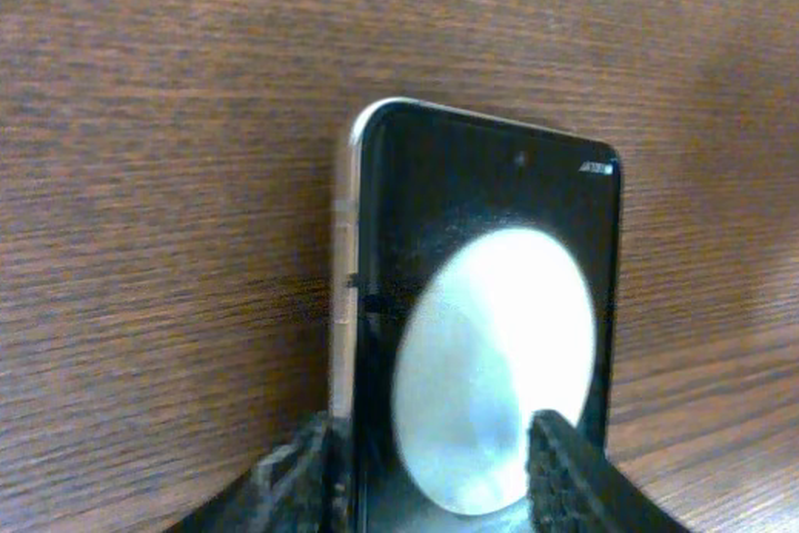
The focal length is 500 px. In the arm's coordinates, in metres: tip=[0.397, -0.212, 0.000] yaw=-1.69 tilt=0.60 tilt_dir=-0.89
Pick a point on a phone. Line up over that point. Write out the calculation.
Phone: pixel (478, 204)
Going straight down, the gripper lands at: (441, 433)
Gap right in the picture ≈ 0.005 m
Gap up in the picture ≈ 0.044 m
Picture right, in the arm's axes = (cos(yaw), sin(yaw)) = (cos(-1.69), sin(-1.69)) = (-0.119, -0.993)
Picture up, in the arm's axes = (-sin(yaw), cos(yaw)) = (0.993, -0.119)
Move = gap right × picture right + gap up × picture up = 0.005 × (-0.119, -0.993) + 0.044 × (0.993, -0.119) = (0.043, -0.010) m
Target = tip + move = (0.397, -0.212) + (0.043, -0.010) = (0.440, -0.222) m
Distance to move = √(0.043² + (-0.010)²) = 0.044 m
Lined up to begin with (within 0.02 m)? 0.044 ≥ 0.02, so no
